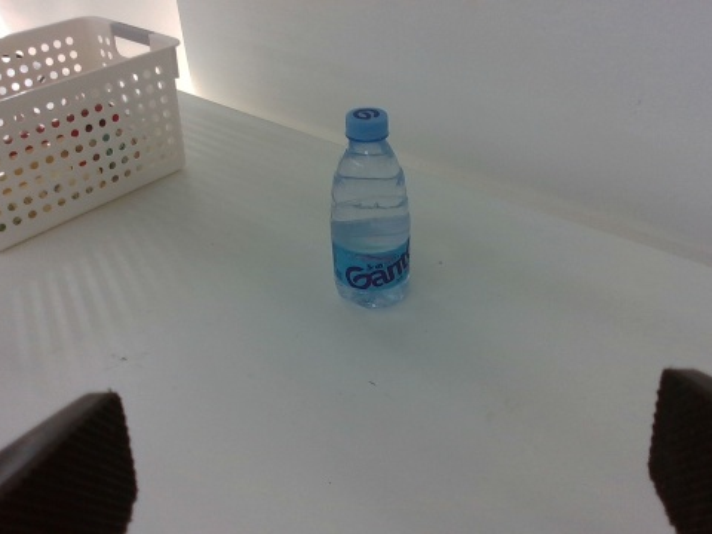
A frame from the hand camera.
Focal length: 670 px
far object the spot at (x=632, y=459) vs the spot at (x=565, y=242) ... the spot at (x=565, y=242)
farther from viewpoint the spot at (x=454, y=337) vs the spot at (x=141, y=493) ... the spot at (x=454, y=337)
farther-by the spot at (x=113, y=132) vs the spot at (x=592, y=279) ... 96mm
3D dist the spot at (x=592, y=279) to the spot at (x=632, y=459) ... 195mm
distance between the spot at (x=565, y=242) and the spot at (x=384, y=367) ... 247mm
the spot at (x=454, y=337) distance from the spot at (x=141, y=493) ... 257mm
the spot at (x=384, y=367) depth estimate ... 512mm
